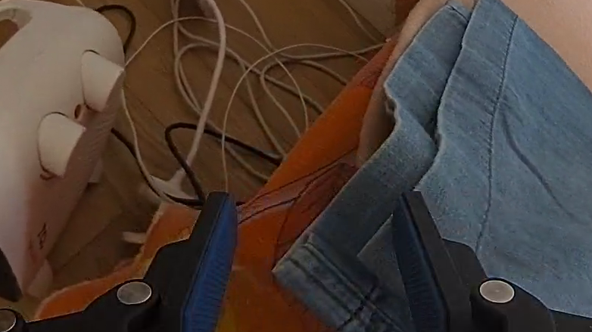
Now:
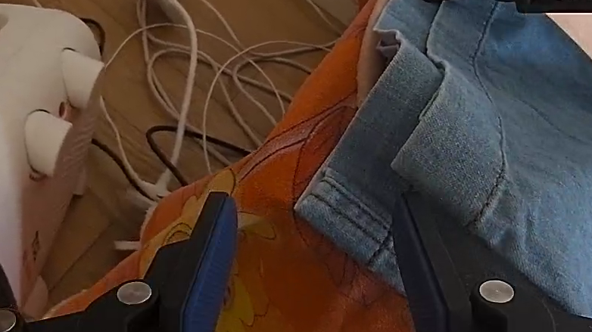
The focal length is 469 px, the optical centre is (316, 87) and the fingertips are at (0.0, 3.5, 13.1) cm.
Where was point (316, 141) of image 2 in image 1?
[307, 200]
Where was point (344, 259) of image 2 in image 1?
[316, 320]
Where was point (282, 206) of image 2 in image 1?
[263, 265]
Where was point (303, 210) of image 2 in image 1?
[280, 274]
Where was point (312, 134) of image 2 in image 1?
[303, 194]
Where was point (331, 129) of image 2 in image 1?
[323, 190]
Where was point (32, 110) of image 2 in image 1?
[47, 112]
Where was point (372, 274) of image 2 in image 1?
out of view
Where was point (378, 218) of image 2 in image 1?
[353, 288]
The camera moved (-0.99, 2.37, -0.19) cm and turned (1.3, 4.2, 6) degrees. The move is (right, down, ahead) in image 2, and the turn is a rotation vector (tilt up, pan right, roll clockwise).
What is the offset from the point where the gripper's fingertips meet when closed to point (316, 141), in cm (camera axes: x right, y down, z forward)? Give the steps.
Match in image 1: (307, 200)
Lens distortion: small
Corrected for the turn = (307, 200) rotated by (-1.3, -4.2, -6) degrees = (285, 214)
Parallax in y = 214 - 141 = 73 px
Pixels from centre = 214 - 87 = 127 px
Depth = (focal length * move down - pixels from centre * move ahead) / parallax = (469 * 2.37 - 127 * (-0.19)) / 73 = (1111.53 - (-24.13)) / 73 = 1135.66 / 73 = 15.6 cm
Right of the camera = (x - centre x) * depth / focal length = (316 - 316) * 15.6 / 469 = 0.0 cm
Down from the camera = (y - centre y) * depth / focal length = (141 - 87) * 15.6 / 469 = 1.8 cm
Offset = (right, down, depth) - fingertips = (0.0, 1.8, 15.6) - (0.0, 3.5, 13.1) = (0.0, -1.7, 2.5) cm
Between the fingers? no
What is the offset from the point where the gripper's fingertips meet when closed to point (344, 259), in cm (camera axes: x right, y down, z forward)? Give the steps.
Match in image 1: (316, 320)
Lens distortion: too large to triangulate
Depth by eye: about 13.5 cm
Right of the camera: about 0.8 cm
Down from the camera: about 5.2 cm
Offset = (right, down, depth) - fingertips = (0.8, 5.2, 13.5) - (0.0, 3.5, 13.1) = (0.8, 1.7, 0.4) cm
Between the fingers? maybe
